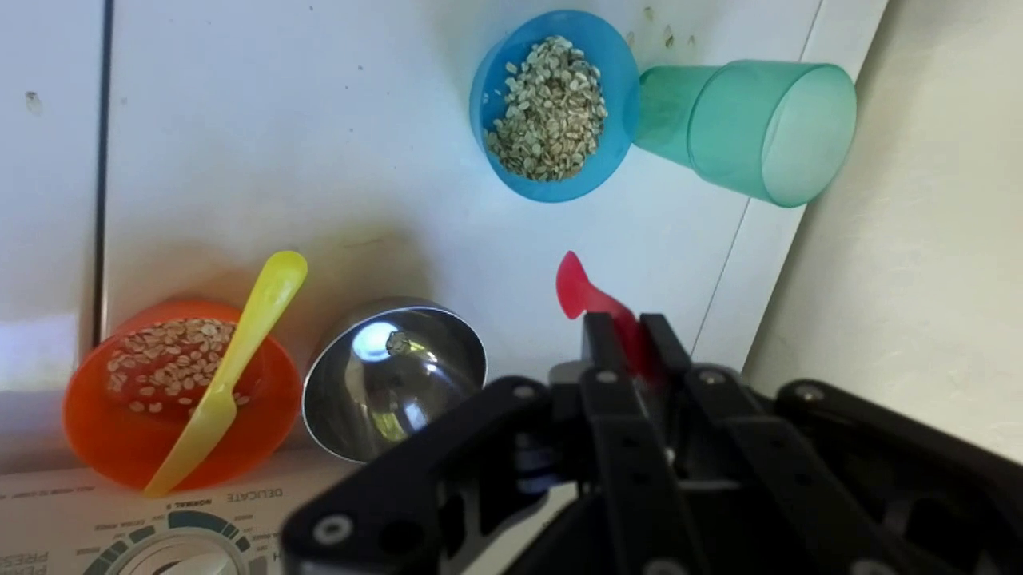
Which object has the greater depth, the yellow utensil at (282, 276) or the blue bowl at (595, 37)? blue bowl
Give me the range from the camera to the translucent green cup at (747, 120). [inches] 13.5
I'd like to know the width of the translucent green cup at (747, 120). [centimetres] 8.0
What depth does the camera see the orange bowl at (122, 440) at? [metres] 0.344
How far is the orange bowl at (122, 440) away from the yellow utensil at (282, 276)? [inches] 5.7
